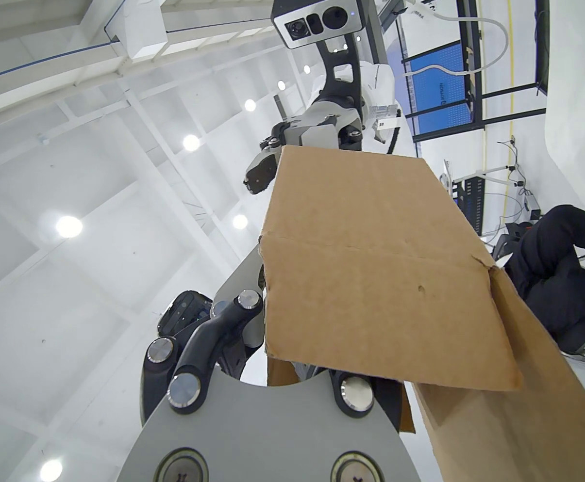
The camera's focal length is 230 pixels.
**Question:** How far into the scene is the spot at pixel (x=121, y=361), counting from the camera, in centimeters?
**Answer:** approximately 307.0 centimeters

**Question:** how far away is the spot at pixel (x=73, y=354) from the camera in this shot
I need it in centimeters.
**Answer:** approximately 268.8 centimeters

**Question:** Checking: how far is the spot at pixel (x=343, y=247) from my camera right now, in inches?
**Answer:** approximately 3.1 inches

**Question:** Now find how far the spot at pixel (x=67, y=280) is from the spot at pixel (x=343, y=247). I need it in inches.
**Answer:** approximately 151.3 inches

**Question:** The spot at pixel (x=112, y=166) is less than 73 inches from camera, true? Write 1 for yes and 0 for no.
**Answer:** 0

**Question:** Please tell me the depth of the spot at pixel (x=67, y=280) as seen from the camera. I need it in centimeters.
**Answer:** approximately 264.8 centimeters

